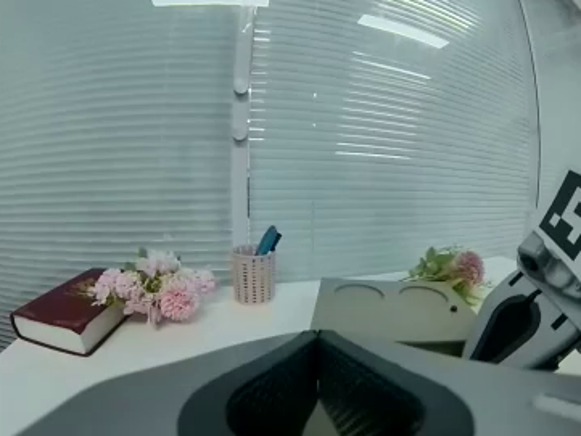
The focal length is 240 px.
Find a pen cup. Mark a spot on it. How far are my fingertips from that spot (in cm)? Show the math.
Where the fingertips would meet: pixel (338, 325), depth ≈ 11.0 cm
Pen cup: pixel (255, 275), depth ≈ 41.9 cm
Ahead = object depth - fingertip depth = 41.9 - 11.0 = 30.9 cm
Right of the fingertips ≈ -12.8 cm
Down from the fingertips ≈ 5.7 cm
Straight-line distance = sqrt(ahead^2 + right^2 + down^2) = sqrt(30.9^2 + (-12.8)^2 + 5.7^2) = 33.9 cm
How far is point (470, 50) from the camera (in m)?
0.630
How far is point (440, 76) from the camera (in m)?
0.605
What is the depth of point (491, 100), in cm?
67.8
